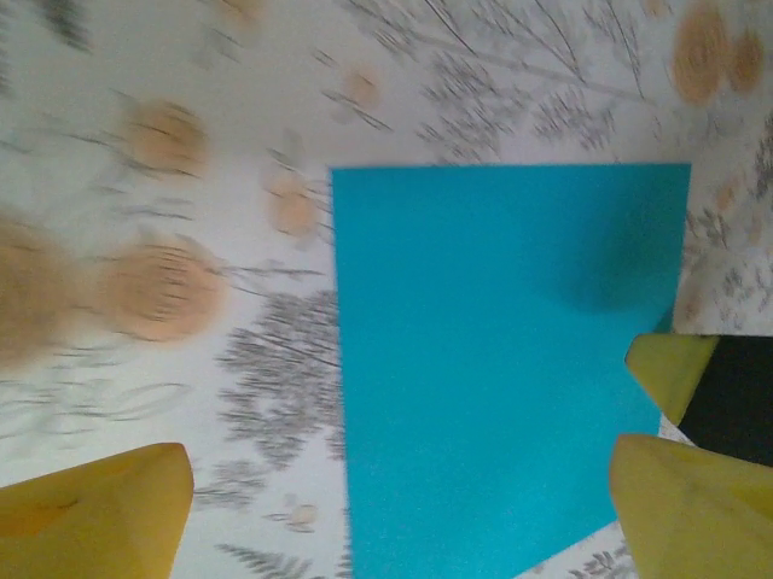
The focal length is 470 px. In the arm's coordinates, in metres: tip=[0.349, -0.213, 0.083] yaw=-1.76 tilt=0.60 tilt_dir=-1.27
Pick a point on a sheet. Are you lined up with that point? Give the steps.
Sheet: pixel (495, 363)
Where the gripper would land if it went straight down: (291, 368)
Gap right in the image: about 0.086 m
Gap up in the image: about -0.014 m
Image right, in the arm's axes = (cos(yaw), sin(yaw)) = (cos(-1.76), sin(-1.76)) = (-0.188, -0.982)
Image up, in the arm's axes = (-sin(yaw), cos(yaw)) = (0.982, -0.188)
Move = gap right * image right + gap up * image up = 0.086 * (-0.188, -0.982) + (-0.014) * (0.982, -0.188) = (-0.030, -0.082) m
Target = tip + move = (0.349, -0.213) + (-0.030, -0.082) = (0.319, -0.295) m
Length of the move = sqrt((-0.030)^2 + (-0.082)^2) = 0.087 m
Lined up (within 0.02 m)? 0.087 >= 0.02, so no
